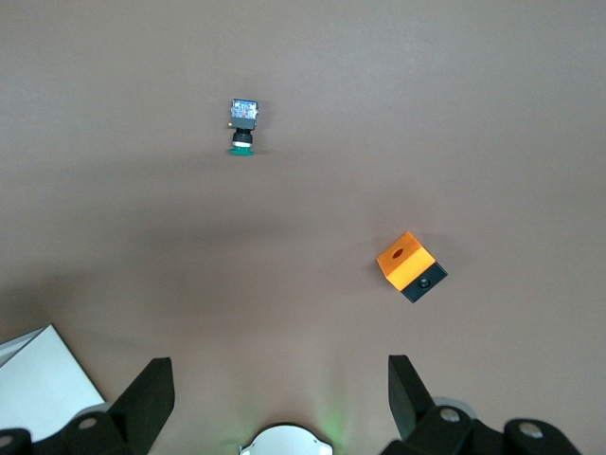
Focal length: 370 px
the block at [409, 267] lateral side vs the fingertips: right
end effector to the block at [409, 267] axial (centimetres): 38
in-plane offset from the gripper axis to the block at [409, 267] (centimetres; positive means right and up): [17, -4]
